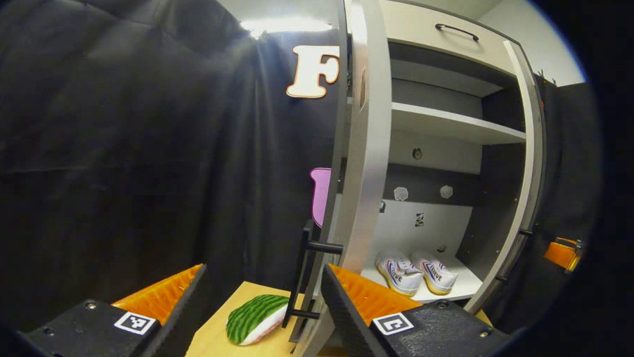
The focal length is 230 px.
What's the z-distance of the spot at pixel (95, 97) from the camera (m)?

0.251

What distance is the spot at pixel (261, 213) from the camera at (m)?

1.127

Which one is farther, camera-wise: the spot at pixel (374, 258) or the spot at pixel (99, 228)?

spot at pixel (374, 258)

Is it the spot at pixel (330, 141) or the spot at pixel (111, 227) that's closer to the camera?

spot at pixel (111, 227)

